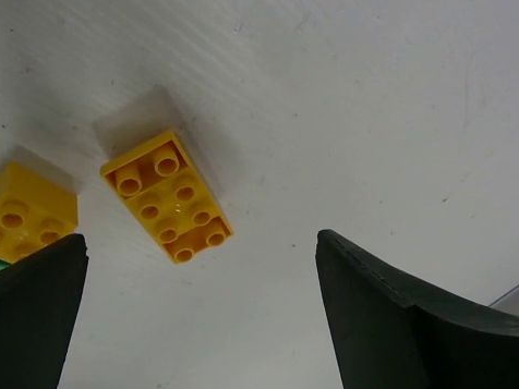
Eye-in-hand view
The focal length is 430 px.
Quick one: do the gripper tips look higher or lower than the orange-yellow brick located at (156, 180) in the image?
The gripper tips are lower in the image.
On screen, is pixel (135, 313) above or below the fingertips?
In the image, pixel (135, 313) is below the fingertips.
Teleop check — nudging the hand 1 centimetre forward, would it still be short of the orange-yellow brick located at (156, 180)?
yes
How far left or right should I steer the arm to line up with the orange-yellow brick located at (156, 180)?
It comes to 1.8 centimetres to the left.
